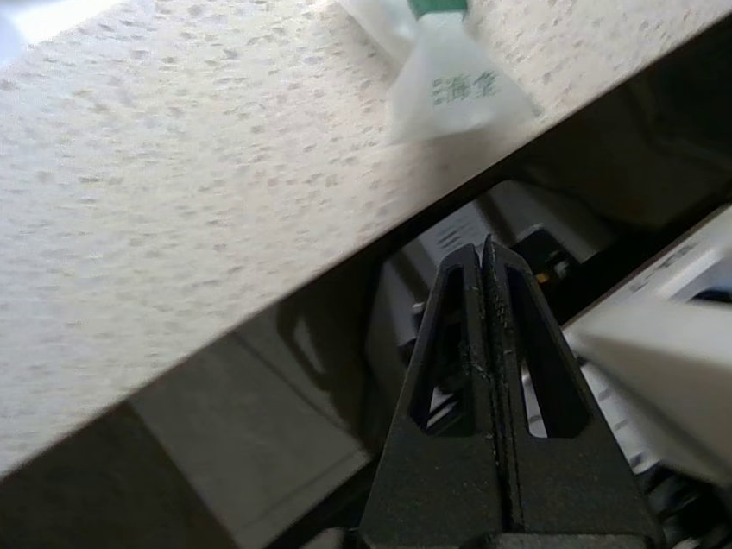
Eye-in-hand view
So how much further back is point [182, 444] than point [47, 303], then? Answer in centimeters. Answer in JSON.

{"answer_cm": 81.9}

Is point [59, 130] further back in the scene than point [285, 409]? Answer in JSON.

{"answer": false}

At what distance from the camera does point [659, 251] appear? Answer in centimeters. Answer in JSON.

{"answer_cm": 44.2}

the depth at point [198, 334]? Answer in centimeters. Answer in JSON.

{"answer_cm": 23.7}

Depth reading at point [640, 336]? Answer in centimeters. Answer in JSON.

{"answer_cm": 32.5}

